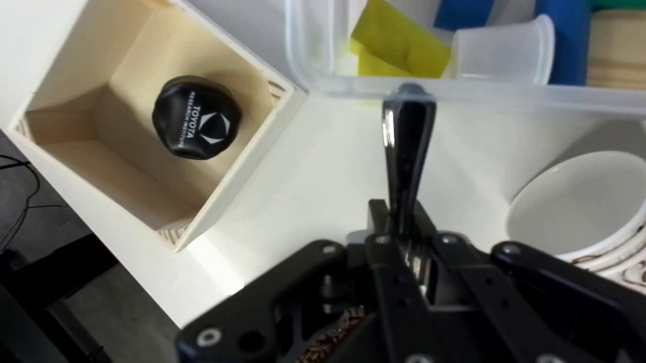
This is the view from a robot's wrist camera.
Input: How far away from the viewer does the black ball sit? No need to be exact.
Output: ~23 cm.
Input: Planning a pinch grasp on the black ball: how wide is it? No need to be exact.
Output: ~5 cm.
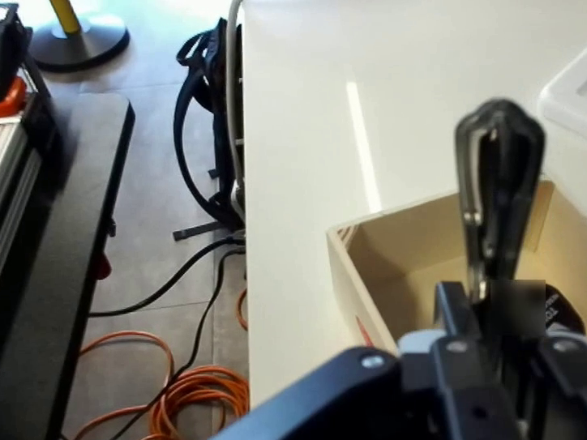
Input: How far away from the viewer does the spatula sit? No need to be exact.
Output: ~14 cm.
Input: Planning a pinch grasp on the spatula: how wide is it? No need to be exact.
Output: ~2 cm.
